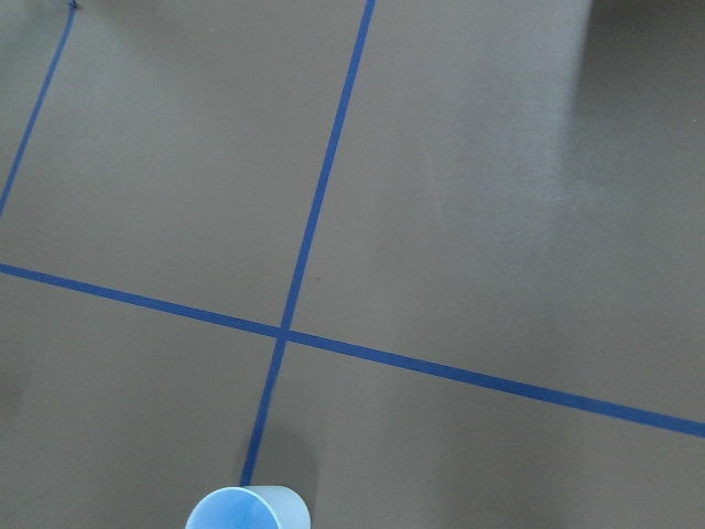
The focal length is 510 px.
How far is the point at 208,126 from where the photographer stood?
0.54m

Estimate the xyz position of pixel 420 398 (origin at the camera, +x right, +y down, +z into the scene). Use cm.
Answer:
(5.6, 11.2, 42.0)

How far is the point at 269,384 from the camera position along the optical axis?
0.46 meters

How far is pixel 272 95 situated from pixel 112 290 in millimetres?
261

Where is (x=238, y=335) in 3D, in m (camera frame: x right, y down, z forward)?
(-0.107, 0.068, 0.475)

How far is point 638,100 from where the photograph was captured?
0.43 m

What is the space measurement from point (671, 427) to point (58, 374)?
1.804 ft

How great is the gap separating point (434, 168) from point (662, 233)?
19.3cm

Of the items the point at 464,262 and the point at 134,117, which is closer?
the point at 464,262

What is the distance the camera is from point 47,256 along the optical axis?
1.812 ft

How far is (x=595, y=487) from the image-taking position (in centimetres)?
37.4

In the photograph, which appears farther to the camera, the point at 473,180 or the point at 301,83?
the point at 301,83

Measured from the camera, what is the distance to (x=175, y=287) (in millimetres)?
505

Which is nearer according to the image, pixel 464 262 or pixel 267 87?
pixel 464 262

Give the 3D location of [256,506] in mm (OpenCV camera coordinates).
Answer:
(-80, 202, 421)

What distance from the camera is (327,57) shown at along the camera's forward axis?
1.723ft

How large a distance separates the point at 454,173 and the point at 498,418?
0.699 ft

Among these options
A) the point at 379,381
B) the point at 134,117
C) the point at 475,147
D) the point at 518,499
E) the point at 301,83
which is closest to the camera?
the point at 518,499

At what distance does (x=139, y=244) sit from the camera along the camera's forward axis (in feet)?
1.73

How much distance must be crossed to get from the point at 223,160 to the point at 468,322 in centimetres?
29.7

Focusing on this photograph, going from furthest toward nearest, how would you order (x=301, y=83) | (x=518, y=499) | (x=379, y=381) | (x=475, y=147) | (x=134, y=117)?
(x=134, y=117)
(x=301, y=83)
(x=475, y=147)
(x=379, y=381)
(x=518, y=499)

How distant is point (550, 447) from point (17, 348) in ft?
1.73

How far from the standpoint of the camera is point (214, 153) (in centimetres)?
53.2
